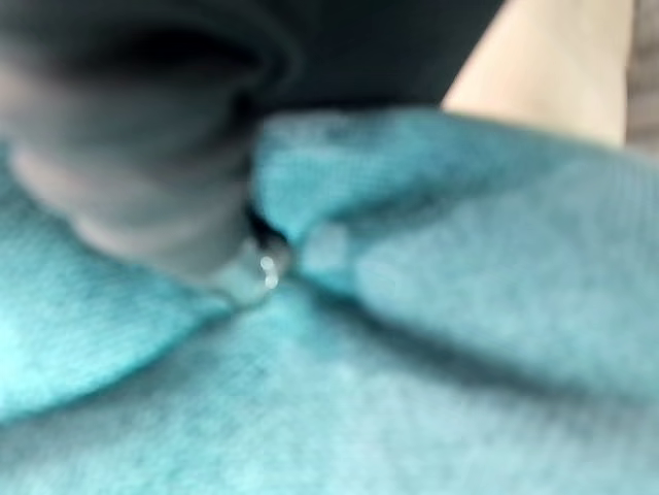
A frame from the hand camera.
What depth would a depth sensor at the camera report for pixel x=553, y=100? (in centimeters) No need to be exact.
21 centimeters.
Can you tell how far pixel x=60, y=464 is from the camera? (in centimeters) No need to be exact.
8 centimeters.
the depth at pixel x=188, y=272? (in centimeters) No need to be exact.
8 centimeters.
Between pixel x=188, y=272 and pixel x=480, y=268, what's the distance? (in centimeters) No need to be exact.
7 centimeters.
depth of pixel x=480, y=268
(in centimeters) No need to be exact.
8 centimeters.
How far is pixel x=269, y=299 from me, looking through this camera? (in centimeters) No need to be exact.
9 centimeters.
